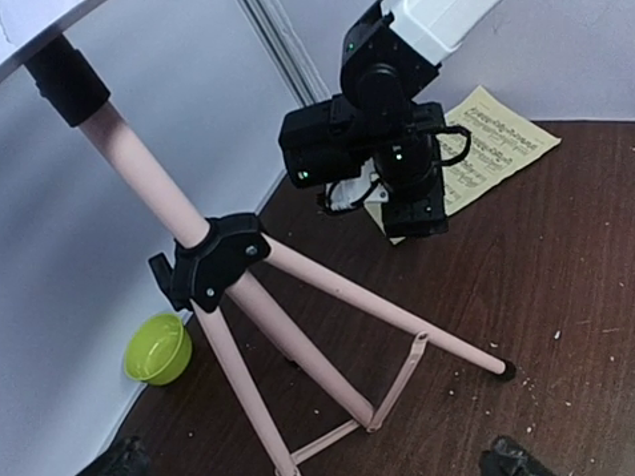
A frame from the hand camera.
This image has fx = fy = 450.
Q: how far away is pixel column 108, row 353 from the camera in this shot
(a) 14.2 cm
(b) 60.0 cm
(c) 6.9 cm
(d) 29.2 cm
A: b
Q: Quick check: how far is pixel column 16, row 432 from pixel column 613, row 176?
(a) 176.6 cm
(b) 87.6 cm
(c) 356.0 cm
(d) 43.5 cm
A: b
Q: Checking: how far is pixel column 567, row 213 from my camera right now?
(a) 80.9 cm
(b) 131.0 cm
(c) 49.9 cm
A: c
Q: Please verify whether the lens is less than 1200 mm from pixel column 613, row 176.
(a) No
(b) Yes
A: b
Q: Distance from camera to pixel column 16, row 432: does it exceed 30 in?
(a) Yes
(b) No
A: b
